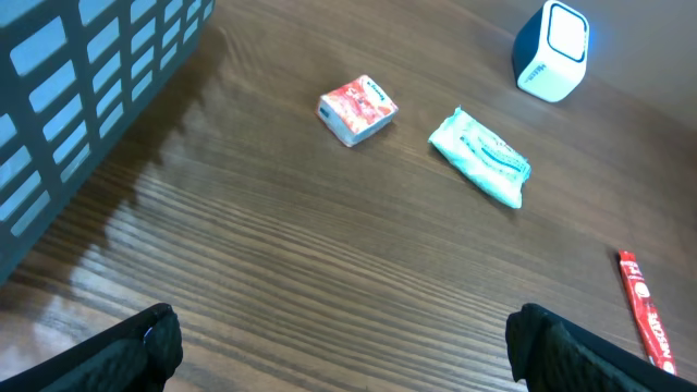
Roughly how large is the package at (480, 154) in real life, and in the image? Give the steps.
True size ≈ 11.0 cm
Edges: (442, 124), (520, 187)
Apparent size = √((520 - 442)² + (187 - 124)²) = 100 px
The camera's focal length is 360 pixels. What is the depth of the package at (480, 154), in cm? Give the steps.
Depth = focal length · true size / apparent size = 360 · 11.0 / 100 = 39.6 cm
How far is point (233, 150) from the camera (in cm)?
31.0
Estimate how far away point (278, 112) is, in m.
0.348
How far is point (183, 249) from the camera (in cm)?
25.6
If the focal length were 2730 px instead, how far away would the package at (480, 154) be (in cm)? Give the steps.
Depth = focal length · true size / apparent size = 2730 · 11.0 / 100 = 300.3 cm
